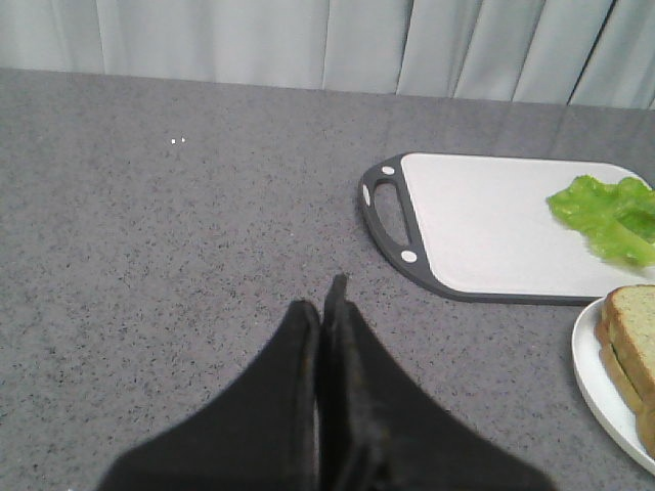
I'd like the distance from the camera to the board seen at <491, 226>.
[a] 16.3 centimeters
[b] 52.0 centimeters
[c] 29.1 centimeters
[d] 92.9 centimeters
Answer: [b] 52.0 centimeters
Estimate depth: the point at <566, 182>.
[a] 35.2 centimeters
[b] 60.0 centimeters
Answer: [b] 60.0 centimeters
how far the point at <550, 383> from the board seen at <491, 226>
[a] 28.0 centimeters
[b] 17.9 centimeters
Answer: [b] 17.9 centimeters
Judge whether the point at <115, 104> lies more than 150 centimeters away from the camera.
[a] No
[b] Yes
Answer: [a] No
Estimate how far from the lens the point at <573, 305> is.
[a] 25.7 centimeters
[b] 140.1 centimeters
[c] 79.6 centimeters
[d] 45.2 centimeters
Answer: [d] 45.2 centimeters
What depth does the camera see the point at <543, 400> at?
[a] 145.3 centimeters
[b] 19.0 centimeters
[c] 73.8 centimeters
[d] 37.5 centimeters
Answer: [d] 37.5 centimeters
